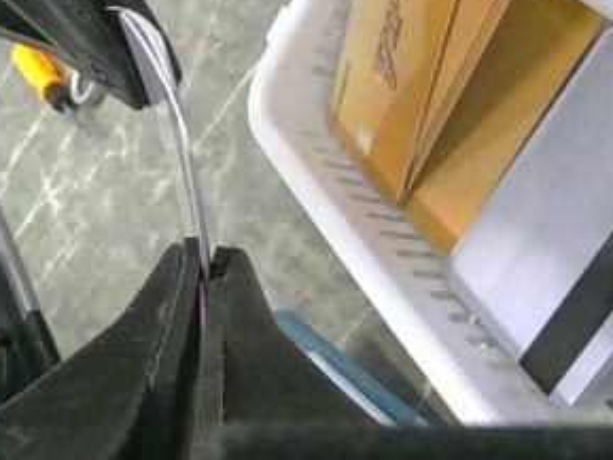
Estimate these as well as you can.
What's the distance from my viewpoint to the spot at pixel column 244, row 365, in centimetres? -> 9
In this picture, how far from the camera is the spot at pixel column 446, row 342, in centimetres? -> 25
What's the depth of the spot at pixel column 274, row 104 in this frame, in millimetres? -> 327
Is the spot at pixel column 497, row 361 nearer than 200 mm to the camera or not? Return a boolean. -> false
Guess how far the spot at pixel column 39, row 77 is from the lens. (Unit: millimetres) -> 558
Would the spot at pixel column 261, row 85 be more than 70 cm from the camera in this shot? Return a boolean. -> false
